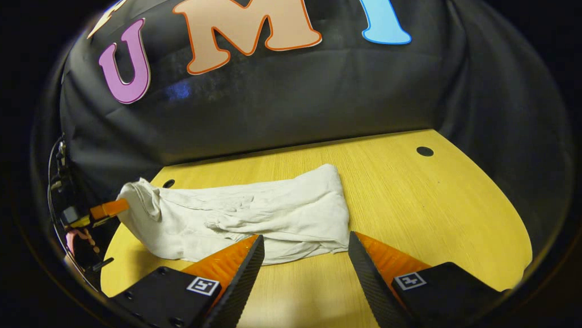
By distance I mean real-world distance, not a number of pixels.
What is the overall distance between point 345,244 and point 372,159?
1.005ft

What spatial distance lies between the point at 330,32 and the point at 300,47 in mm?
101

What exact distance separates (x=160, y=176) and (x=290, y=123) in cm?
59.2

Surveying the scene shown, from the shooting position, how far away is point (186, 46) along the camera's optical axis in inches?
13.49

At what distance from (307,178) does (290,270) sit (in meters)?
0.22

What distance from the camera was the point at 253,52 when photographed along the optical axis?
1.287 ft

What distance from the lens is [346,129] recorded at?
55.9cm

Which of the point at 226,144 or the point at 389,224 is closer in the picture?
the point at 389,224

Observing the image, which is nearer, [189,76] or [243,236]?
[243,236]

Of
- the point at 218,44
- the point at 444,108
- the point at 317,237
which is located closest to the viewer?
the point at 317,237

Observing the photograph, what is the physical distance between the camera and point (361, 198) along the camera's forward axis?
14.79 inches

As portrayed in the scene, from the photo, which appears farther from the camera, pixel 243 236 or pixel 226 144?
pixel 226 144

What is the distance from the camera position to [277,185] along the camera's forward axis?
1.489ft

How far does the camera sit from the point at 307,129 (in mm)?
560

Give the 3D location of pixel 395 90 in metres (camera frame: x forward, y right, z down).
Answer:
(0.455, 0.324, -0.263)

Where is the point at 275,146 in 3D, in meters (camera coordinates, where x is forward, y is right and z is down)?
(0.610, -0.051, -0.065)

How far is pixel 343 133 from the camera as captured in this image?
567 mm

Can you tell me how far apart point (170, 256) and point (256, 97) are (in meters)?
0.52

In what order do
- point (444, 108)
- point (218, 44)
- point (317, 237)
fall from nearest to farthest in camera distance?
point (317, 237)
point (218, 44)
point (444, 108)

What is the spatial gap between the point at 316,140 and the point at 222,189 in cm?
34.5

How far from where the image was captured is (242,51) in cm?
38.6

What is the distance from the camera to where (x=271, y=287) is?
237 mm

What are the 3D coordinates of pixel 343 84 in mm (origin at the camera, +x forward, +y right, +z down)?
(459, 148, -259)
